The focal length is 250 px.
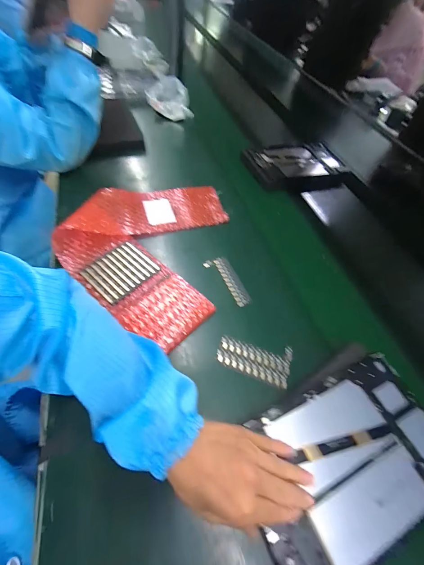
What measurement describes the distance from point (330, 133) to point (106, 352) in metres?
1.308

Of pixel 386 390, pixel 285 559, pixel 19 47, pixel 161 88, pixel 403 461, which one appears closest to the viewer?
pixel 285 559

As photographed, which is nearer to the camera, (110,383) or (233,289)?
(110,383)

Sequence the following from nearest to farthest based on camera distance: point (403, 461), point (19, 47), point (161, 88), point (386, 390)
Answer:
point (403, 461)
point (386, 390)
point (19, 47)
point (161, 88)

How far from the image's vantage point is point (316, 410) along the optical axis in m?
0.297

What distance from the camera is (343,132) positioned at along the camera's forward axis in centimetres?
109.9

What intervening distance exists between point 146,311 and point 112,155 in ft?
1.436

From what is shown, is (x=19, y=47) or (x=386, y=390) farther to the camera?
(x=19, y=47)

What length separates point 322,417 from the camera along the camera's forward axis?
293 mm

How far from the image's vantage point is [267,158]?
2.068ft

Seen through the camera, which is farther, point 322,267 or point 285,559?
point 322,267

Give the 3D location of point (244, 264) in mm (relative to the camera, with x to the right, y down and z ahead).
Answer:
(80, -44, 612)

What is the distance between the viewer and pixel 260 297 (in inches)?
24.86

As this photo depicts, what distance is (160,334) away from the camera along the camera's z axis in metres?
0.347

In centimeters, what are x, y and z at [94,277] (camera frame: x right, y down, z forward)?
(-18.5, -0.7, 39.3)

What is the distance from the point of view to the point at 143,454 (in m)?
0.224

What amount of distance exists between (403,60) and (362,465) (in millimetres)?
1847

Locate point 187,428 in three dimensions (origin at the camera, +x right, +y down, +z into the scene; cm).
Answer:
(-2.3, 13.6, 23.3)

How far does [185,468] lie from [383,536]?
20.3 cm

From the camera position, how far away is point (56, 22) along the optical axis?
44.6 centimetres

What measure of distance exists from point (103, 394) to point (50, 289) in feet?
0.408

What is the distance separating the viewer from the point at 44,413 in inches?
11.26

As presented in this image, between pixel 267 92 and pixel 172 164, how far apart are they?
818mm
